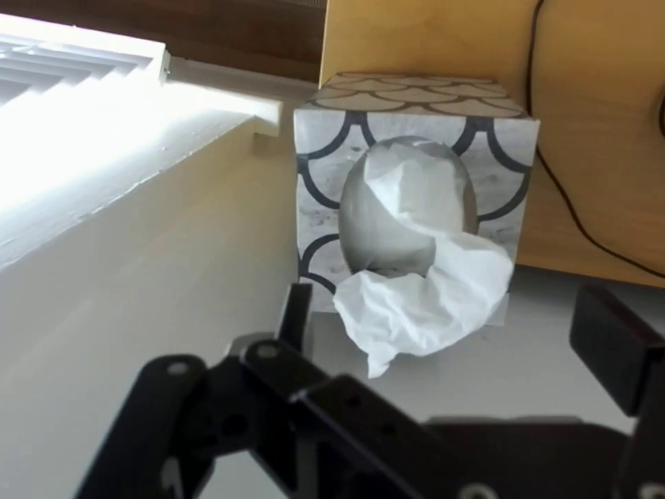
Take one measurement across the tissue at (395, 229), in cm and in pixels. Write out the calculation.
Physical size ≈ 9.0 cm
Endpoints: (363, 167), (453, 343)
Apparent size = √((453 - 363)² + (343 - 167)²) = 198 px
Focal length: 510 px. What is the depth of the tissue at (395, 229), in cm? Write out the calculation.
Depth = focal length × physical size / apparent size = 510 × 9.0 / 198 = 23.2 cm
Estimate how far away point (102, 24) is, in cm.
112.1
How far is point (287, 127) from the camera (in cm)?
71.6
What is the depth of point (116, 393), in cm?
26.7
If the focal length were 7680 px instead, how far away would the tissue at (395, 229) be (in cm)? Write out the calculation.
Depth = focal length × physical size / apparent size = 7680 × 9.0 / 198 = 349.1 cm
